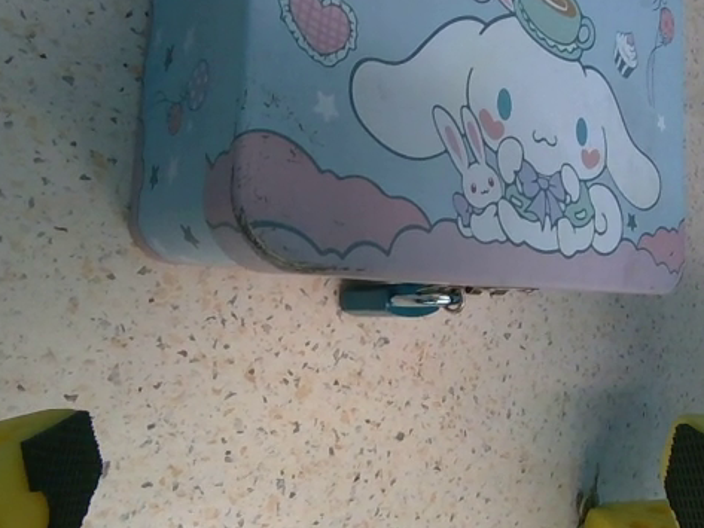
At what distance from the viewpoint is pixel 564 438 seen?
0.281 meters

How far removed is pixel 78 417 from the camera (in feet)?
0.304

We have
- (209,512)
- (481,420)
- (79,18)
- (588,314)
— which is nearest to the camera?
(79,18)

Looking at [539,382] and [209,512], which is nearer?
[209,512]

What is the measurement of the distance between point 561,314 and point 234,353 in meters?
0.172

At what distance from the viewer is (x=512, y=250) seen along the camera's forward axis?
146mm

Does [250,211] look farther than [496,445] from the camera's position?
No

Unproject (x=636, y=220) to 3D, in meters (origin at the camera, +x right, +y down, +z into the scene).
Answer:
(0.092, -0.014, 0.183)

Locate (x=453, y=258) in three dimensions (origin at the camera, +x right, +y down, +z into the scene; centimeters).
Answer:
(2.3, -0.1, 13.3)

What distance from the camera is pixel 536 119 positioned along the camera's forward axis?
153mm

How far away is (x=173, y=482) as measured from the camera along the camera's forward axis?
17.0cm

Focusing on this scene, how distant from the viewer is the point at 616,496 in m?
0.307

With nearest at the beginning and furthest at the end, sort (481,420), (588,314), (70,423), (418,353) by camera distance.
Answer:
(70,423) → (418,353) → (481,420) → (588,314)

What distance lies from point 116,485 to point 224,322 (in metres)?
0.052

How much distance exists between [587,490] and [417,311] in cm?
17.4

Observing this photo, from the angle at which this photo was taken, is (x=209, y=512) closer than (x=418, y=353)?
Yes

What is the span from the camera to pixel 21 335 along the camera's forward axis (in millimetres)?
148

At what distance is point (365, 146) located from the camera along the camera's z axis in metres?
0.119

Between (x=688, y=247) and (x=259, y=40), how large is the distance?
1.158 ft

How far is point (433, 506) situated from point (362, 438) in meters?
0.047

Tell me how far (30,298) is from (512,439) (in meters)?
0.200

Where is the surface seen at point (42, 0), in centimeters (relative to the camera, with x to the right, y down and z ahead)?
(-8.2, -7.0, 15.0)

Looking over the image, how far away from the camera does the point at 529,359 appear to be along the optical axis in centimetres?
26.6
